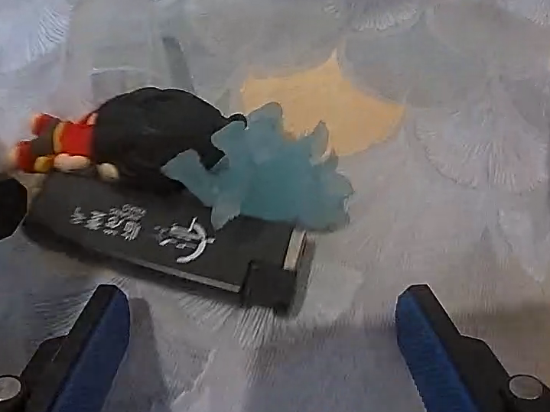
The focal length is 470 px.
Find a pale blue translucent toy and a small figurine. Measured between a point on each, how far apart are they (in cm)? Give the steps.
Pale blue translucent toy: at (271, 175), depth ≈ 12.2 cm
Small figurine: at (144, 127), depth ≈ 12.5 cm
Gap across the image ≈ 3.7 cm
Depth gap = 12.5 − 12.2 = 0.3 cm
Straight-line distance = √(gap across the image² + depth gap²) = √(3.7² + 0.3²) = 3.7 cm
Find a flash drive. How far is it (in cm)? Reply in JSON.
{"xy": [161, 237], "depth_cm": 12.2}
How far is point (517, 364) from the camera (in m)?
0.107
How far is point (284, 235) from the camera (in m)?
0.122
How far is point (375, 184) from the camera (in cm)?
14.4
